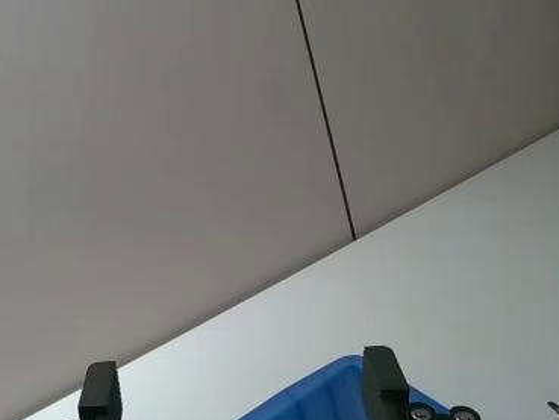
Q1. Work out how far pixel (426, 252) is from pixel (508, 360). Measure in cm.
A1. 17.5

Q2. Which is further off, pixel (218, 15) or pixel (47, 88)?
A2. pixel (218, 15)

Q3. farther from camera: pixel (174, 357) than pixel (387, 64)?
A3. no

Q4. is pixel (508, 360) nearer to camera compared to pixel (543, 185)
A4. yes

